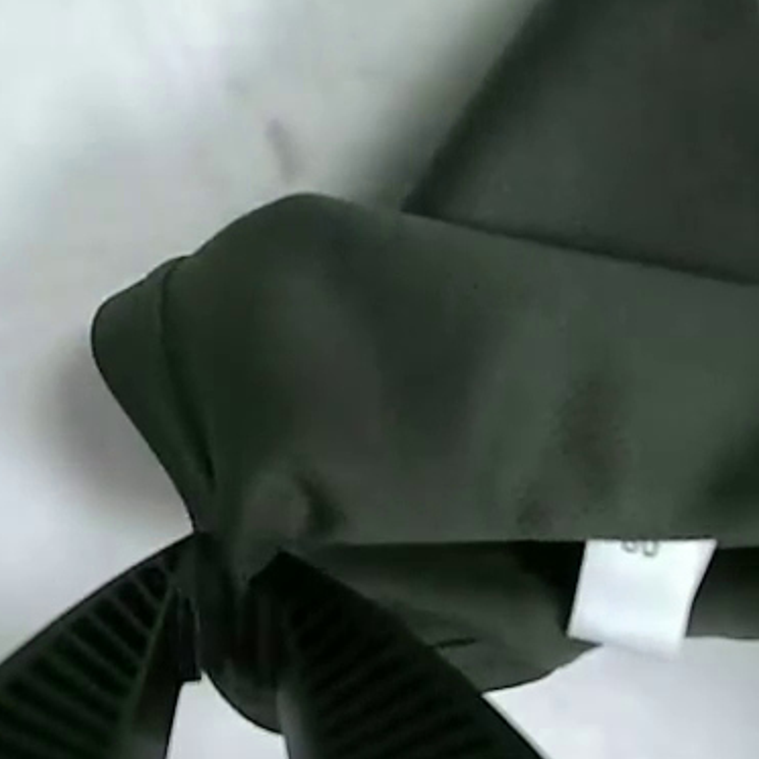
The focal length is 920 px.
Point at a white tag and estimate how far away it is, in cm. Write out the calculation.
Position in the image: (637, 593)
Opposite edges: (579, 580), (692, 598)
Apparent span = √((692 - 579)² + (598 - 580)²) = 114 px
True span ≈ 2.0 cm
Depth = focal length × true span / apparent span = 920 × 2.0 / 114 = 16.1 cm
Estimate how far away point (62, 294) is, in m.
0.17
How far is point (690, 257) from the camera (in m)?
0.16
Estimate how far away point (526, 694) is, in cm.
19.9
